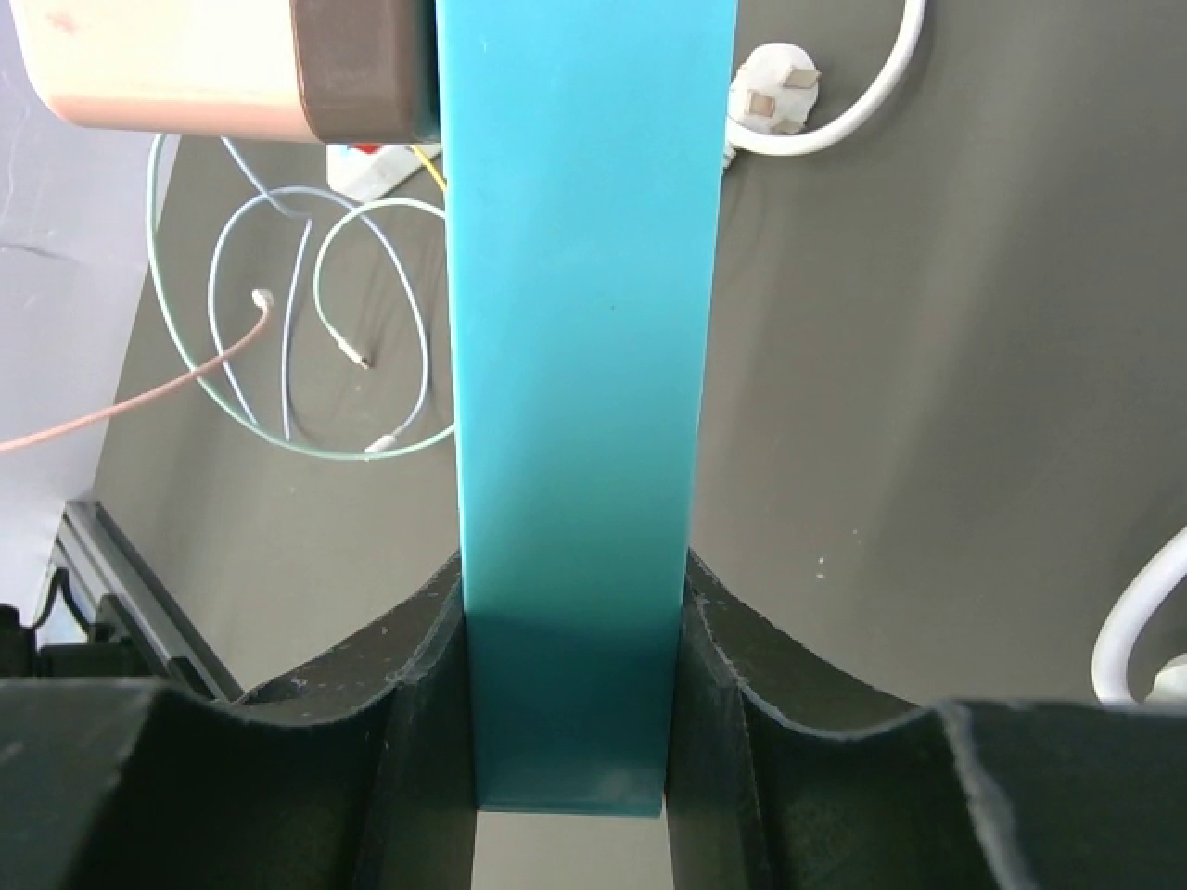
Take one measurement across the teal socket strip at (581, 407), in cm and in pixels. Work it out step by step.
Real size ≈ 3.0 cm
Edge pixels: (455, 407), (700, 407)
Size in the image = 700 − 455 = 245 px
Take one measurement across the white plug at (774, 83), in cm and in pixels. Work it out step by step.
Real size ≈ 3.1 cm
Edge pixels: (774, 43), (774, 134)
Size in the image = 134 − 43 = 91 px
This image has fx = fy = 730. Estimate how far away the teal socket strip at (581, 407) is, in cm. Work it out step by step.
Depth = focal length × real size ÷ size in the image = 730 × 3.0 ÷ 245 = 8.9 cm
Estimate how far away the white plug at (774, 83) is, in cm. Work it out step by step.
Depth = focal length × real size ÷ size in the image = 730 × 3.1 ÷ 91 = 24.9 cm
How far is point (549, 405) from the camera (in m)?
0.090
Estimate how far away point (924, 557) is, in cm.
22.6
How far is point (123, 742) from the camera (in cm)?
3.3
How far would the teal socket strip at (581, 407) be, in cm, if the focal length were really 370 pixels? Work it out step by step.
Depth = focal length × real size ÷ size in the image = 370 × 3.0 ÷ 245 = 4.5 cm
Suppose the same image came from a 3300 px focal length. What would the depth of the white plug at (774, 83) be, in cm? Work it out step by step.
Depth = focal length × real size ÷ size in the image = 3300 × 3.1 ÷ 91 = 112.4 cm
